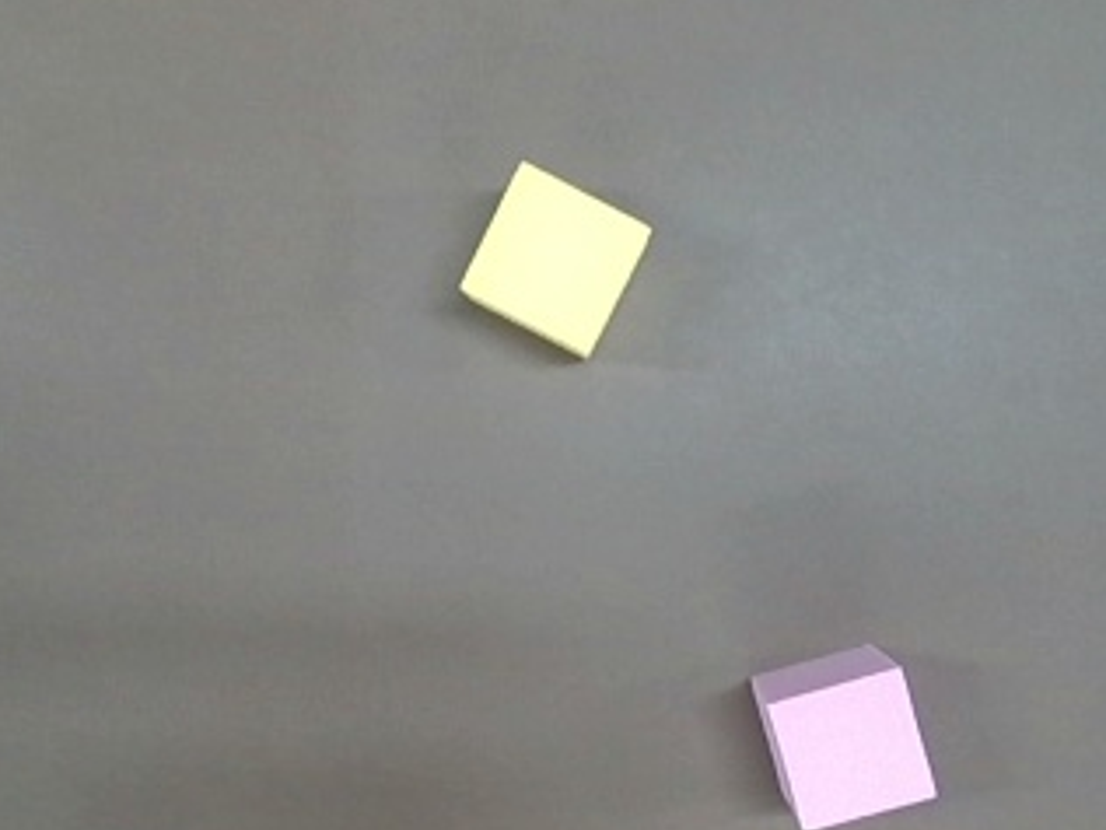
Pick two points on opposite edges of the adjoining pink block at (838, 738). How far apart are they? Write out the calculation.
Physical size ≈ 6.3 cm
Opposite edges: (774, 757), (915, 717)
Size in the image = √((915 − 774)² + (757 − 717)²) = 147 px
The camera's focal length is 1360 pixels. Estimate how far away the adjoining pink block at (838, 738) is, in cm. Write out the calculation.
Depth = focal length × physical size ÷ size in the image = 1360 × 6.3 ÷ 147 = 58.3 cm
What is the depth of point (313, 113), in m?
0.63
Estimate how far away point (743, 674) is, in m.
0.65
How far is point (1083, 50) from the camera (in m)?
0.61
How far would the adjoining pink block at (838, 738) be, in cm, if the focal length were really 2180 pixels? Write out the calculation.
Depth = focal length × physical size ÷ size in the image = 2180 × 6.3 ÷ 147 = 93.4 cm
